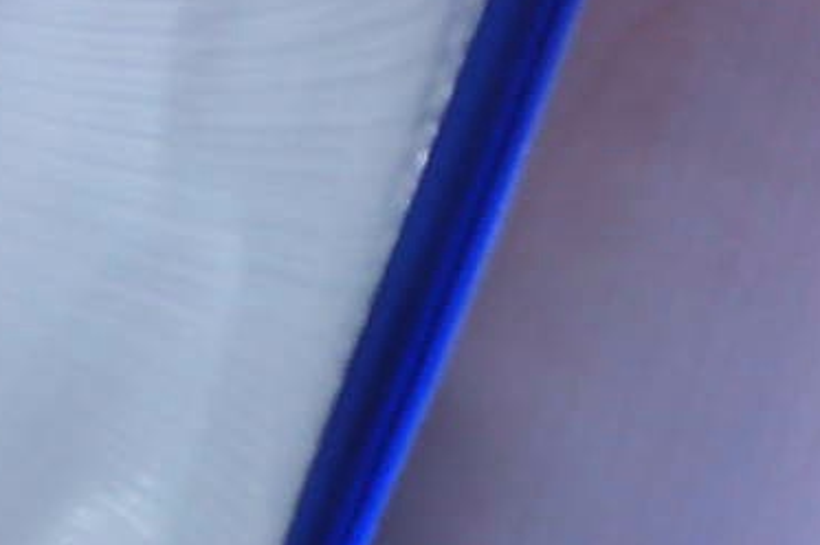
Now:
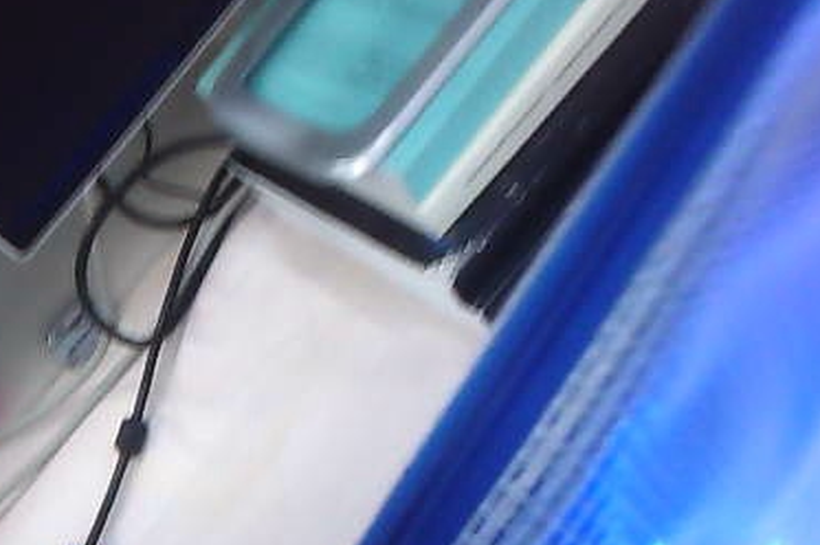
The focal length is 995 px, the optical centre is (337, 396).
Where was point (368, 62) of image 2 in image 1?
out of view
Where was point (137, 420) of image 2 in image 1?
out of view
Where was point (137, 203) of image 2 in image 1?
out of view
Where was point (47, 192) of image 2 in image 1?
out of view
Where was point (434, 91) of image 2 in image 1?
out of view
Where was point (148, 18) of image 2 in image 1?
out of view
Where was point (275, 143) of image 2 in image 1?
out of view
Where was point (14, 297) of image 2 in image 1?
out of view
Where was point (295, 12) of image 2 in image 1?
out of view
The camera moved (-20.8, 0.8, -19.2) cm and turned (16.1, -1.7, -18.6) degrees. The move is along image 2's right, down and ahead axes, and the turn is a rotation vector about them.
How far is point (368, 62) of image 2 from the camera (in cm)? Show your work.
In image 1: out of view, so can't triangulate
Depth: about 50.7 cm
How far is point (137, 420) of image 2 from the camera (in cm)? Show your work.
In image 1: out of view, so can't triangulate
Depth: about 60.4 cm
